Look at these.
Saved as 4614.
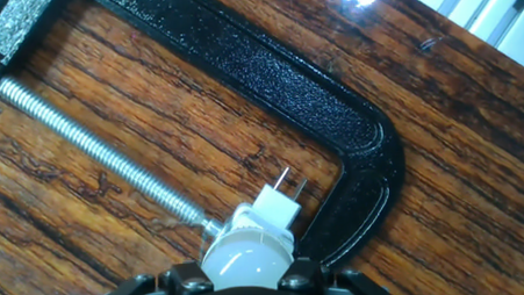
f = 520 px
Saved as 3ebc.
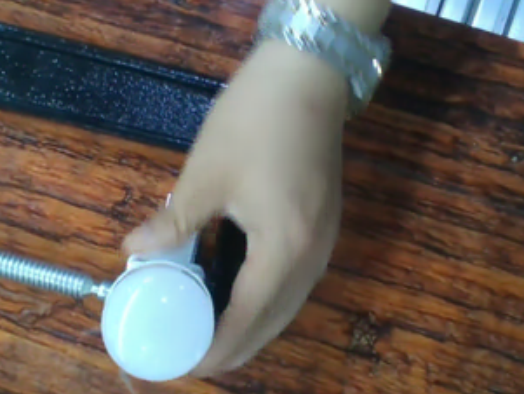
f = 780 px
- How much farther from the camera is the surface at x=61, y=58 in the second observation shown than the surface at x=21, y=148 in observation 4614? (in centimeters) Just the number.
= 6.2
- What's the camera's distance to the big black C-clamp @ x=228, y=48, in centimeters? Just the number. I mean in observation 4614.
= 34.6
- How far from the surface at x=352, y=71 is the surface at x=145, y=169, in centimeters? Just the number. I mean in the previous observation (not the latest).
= 15.5
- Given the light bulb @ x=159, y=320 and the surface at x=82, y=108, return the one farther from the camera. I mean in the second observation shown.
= surface at x=82, y=108
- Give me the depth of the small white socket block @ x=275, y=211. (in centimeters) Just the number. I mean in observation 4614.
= 34.4
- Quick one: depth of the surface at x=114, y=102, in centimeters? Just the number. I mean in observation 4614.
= 35.9
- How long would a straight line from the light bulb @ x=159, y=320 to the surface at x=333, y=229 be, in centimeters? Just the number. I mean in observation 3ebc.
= 8.6
